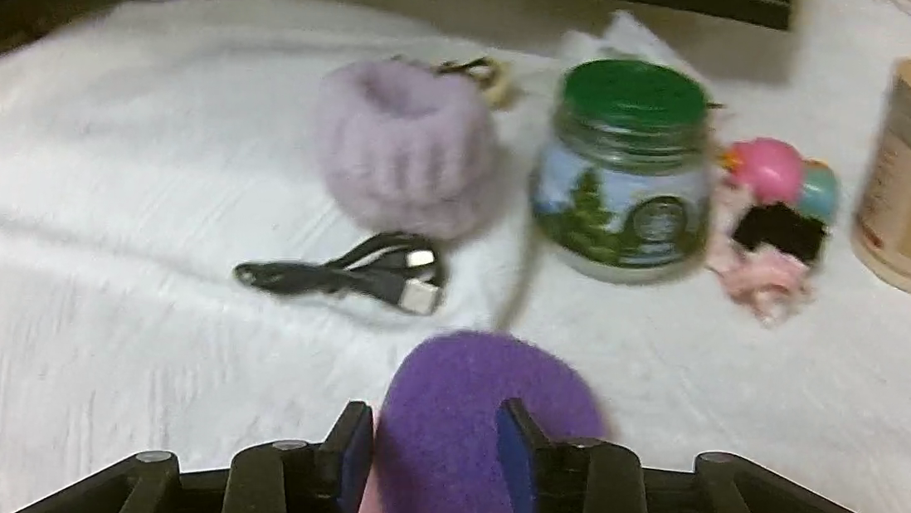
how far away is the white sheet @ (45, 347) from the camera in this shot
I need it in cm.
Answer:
roughly 26.2 cm
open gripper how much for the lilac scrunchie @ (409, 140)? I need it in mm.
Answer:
roughly 73 mm
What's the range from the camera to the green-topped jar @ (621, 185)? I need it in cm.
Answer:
roughly 24.4 cm
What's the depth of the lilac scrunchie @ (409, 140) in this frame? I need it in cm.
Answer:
roughly 22.4 cm
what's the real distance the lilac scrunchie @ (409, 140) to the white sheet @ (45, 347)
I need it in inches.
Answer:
roughly 8.0 in
